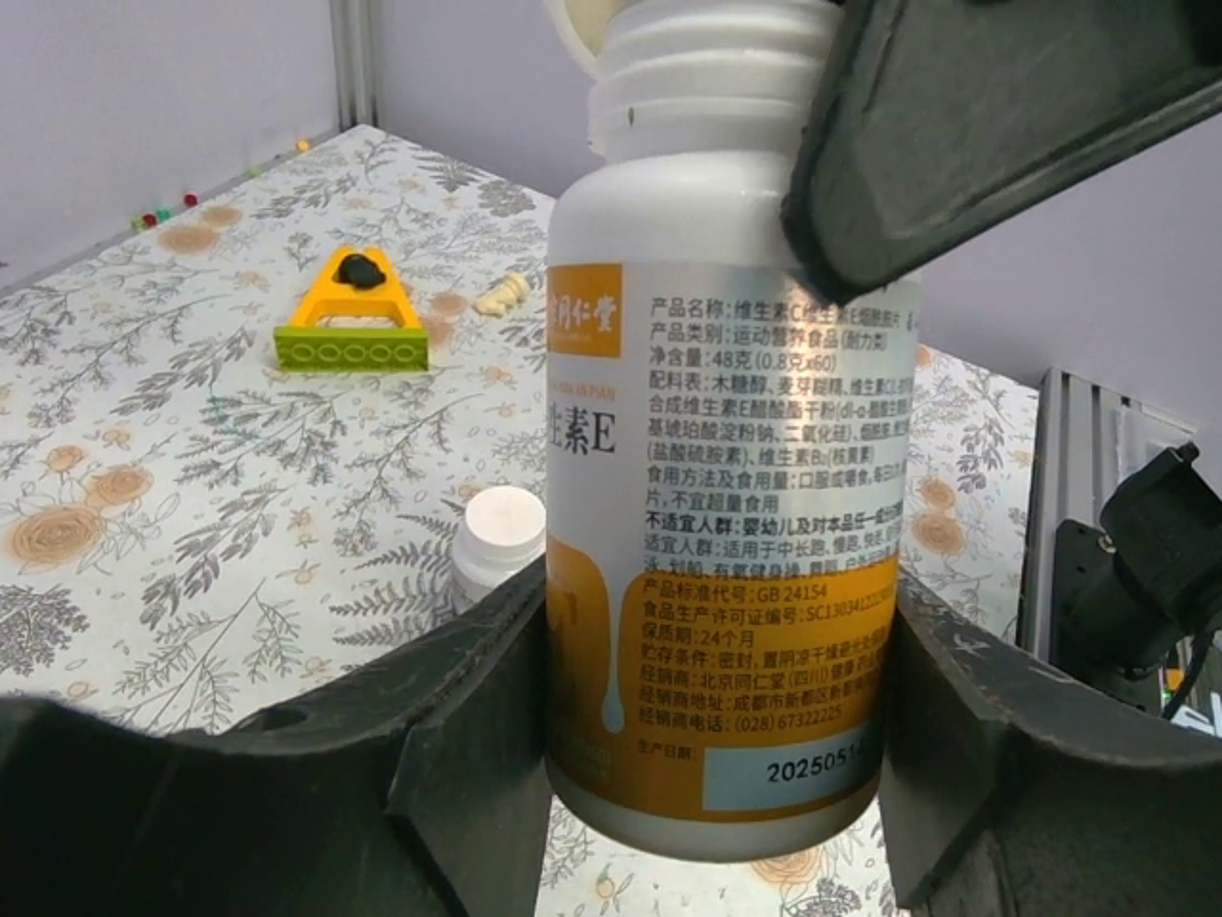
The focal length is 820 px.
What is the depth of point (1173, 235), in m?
0.680
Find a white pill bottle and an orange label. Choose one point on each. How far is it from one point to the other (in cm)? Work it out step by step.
White pill bottle: pixel (732, 386), depth ≈ 9.2 cm
Orange label: pixel (585, 285), depth ≈ 9.6 cm
Offset in the image plane ≈ 2.1 cm
Depth offset = 9.6 - 9.2 = 0.4 cm
Total distance = sqrt(offset in the image plane^2 + depth offset^2) = sqrt(2.1^2 + 0.4^2) = 2.1 cm
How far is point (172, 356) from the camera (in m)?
0.541
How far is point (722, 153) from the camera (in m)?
0.093
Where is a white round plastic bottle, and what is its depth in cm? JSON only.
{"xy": [501, 530], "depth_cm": 39.2}
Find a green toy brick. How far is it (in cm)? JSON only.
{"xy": [310, 348], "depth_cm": 54.8}
